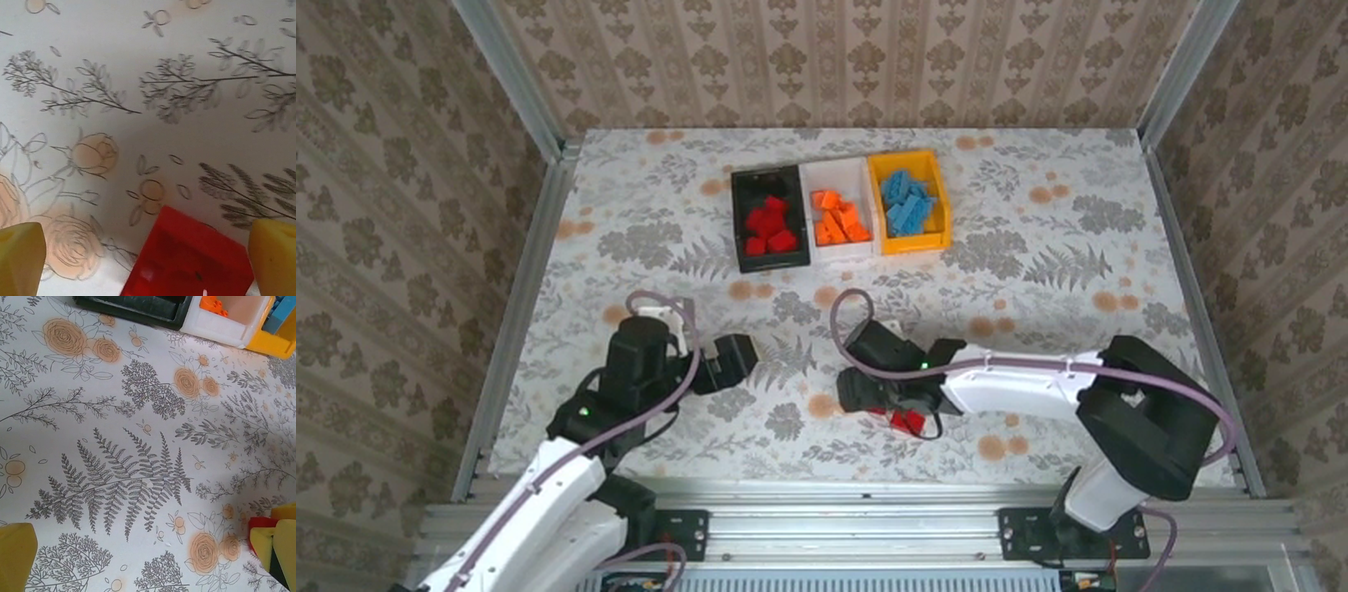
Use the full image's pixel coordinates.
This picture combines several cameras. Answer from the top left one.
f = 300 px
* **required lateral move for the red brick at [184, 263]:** Right.
